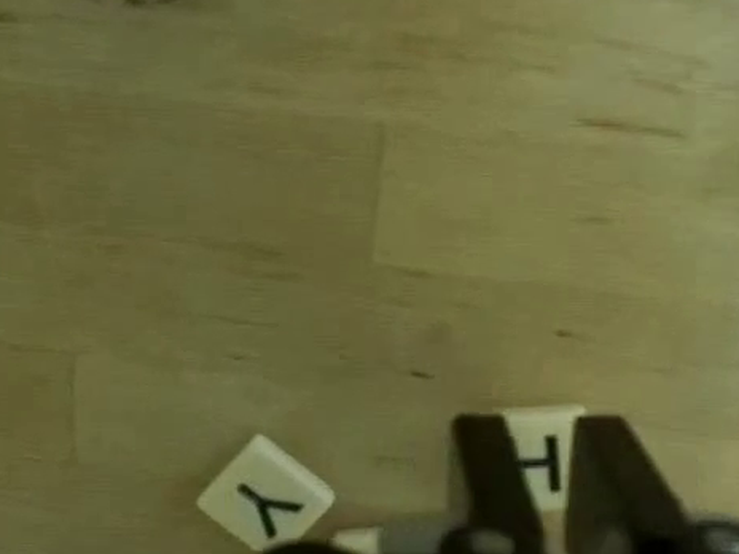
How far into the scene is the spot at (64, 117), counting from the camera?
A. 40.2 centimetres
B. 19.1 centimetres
B
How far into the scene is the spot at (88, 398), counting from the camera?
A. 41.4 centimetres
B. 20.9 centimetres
B
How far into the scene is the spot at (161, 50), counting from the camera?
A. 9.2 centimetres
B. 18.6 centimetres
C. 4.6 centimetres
B
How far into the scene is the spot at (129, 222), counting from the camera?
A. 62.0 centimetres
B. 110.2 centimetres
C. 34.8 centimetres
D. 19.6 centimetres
D
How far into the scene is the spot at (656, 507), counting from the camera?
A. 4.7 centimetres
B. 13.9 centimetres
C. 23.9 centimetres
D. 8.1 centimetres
B
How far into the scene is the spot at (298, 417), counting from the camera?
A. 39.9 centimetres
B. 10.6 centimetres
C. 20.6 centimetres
C
